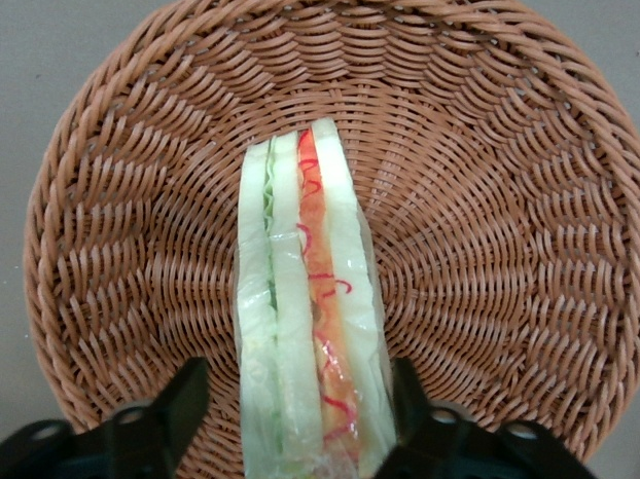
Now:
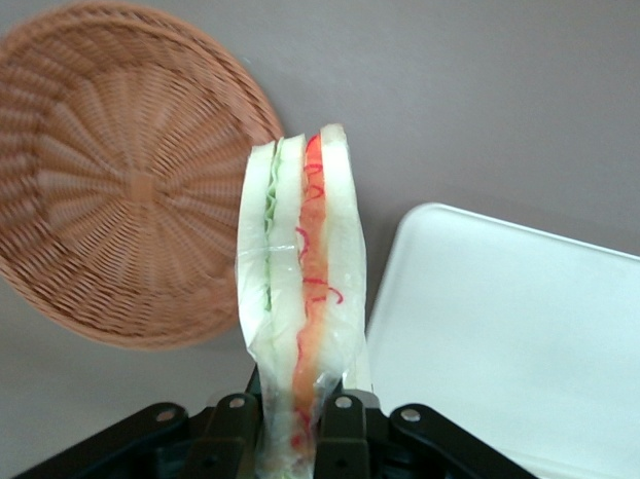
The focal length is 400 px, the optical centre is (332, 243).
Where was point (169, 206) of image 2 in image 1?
hidden
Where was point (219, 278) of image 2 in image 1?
hidden
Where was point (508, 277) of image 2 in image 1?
out of view
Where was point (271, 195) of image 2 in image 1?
moved
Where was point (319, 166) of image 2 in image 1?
moved
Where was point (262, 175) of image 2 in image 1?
moved
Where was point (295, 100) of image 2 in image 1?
hidden
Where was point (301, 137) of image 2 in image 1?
moved
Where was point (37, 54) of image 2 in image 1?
[196, 63]
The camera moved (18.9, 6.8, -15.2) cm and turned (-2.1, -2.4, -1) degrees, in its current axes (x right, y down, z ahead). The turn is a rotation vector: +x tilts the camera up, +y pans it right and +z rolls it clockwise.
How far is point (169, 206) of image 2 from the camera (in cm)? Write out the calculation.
In image 1: hidden, so can't triangulate
Depth by eye ≈ 37.8 cm
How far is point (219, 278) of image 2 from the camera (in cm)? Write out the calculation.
In image 1: hidden, so can't triangulate
Depth by eye ≈ 39.2 cm
